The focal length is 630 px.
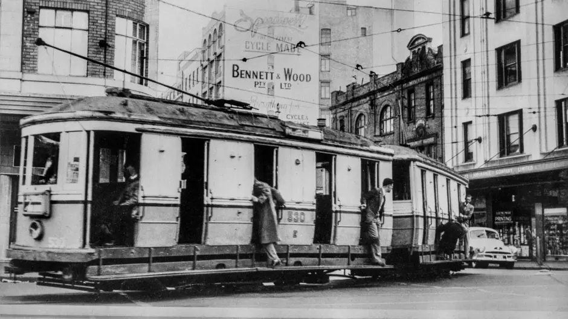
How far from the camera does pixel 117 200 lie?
363 inches

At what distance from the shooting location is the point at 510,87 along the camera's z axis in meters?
17.8

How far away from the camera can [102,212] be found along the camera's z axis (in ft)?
30.1

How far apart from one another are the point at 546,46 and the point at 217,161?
31.4 feet

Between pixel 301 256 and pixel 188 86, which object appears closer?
pixel 301 256

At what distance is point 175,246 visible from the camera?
9484mm

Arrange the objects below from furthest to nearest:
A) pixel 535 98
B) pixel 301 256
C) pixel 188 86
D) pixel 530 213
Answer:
1. pixel 530 213
2. pixel 535 98
3. pixel 188 86
4. pixel 301 256

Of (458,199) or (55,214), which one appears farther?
(458,199)

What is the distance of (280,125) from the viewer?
1135 centimetres

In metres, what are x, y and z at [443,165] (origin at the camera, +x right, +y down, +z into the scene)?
(3.91, 0.16, 15.55)

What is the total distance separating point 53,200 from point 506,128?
45.0 feet

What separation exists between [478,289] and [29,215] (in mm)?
8188

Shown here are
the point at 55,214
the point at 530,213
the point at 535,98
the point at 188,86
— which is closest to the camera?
the point at 55,214

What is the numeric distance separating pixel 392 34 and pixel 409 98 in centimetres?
1181

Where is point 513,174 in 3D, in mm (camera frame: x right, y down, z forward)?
(6910, 463, 19031)

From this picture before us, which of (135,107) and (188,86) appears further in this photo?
(188,86)

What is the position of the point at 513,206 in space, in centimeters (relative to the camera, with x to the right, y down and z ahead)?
(832, 170, 2292)

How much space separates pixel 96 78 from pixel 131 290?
6.09 meters

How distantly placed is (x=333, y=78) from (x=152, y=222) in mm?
11078

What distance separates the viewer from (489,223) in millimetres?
24562

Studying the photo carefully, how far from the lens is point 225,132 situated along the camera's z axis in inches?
401

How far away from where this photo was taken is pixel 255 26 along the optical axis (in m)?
12.1

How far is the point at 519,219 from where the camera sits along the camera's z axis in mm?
22656
